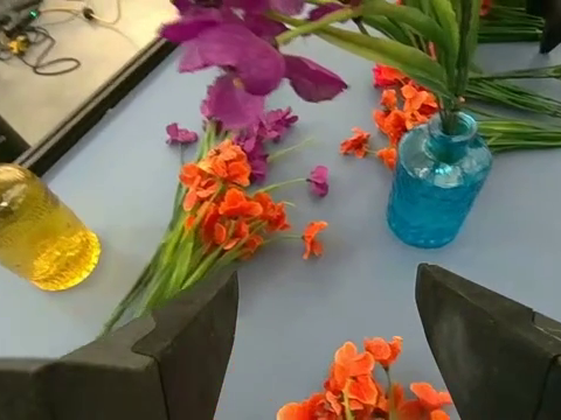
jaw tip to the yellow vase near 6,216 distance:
26.0 cm
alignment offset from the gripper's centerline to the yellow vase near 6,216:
21.1 cm left / 3.6 cm down
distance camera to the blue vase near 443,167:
25.0 cm
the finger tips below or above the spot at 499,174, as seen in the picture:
below
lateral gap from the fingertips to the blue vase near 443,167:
8.8 cm right
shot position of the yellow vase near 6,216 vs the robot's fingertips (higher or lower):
higher
